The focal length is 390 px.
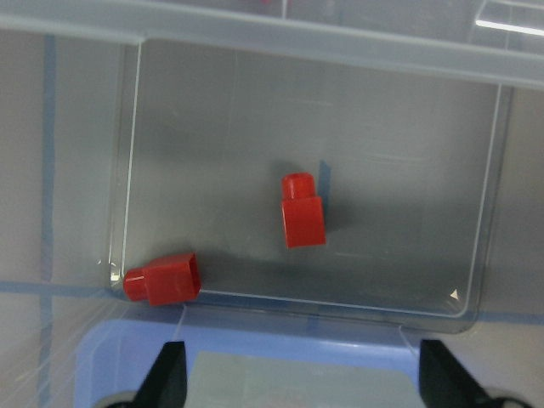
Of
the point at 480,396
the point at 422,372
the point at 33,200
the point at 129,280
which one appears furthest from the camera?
the point at 33,200

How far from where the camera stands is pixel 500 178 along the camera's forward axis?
0.343m

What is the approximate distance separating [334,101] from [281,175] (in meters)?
0.077

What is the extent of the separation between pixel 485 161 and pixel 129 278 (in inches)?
12.40

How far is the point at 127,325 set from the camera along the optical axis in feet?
1.004

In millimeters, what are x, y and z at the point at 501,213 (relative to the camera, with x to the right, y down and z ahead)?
(199, 9, 346)

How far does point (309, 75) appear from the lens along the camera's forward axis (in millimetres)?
330

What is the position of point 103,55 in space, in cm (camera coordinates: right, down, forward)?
(-14.2, -12.2, 32.3)

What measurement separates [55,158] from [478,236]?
0.371 metres

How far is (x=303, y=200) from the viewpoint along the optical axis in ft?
0.996

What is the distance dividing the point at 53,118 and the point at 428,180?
0.322 metres

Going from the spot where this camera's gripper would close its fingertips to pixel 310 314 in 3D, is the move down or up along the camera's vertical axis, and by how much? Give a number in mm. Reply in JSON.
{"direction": "down", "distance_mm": 39}

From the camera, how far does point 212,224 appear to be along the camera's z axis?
0.338m

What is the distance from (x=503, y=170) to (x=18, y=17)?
14.70 inches

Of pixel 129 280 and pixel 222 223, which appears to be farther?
pixel 222 223

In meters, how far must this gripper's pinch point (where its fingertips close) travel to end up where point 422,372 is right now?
0.045

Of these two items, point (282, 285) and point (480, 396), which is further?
point (282, 285)

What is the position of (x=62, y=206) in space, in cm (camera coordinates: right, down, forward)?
(-18.0, 0.3, 33.3)

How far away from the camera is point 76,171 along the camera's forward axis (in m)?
0.330

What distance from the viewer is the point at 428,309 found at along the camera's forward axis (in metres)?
0.352

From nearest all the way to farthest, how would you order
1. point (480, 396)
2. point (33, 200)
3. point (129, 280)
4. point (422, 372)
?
point (480, 396)
point (422, 372)
point (129, 280)
point (33, 200)

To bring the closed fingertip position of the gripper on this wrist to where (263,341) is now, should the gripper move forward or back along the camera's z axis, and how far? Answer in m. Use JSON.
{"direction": "forward", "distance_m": 0.144}

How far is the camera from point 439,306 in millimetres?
352

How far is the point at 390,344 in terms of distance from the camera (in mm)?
319

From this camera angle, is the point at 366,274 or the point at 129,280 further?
the point at 366,274

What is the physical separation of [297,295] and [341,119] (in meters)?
0.157

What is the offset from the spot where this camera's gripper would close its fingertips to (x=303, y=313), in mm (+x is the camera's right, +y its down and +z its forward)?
(13, 38, 187)
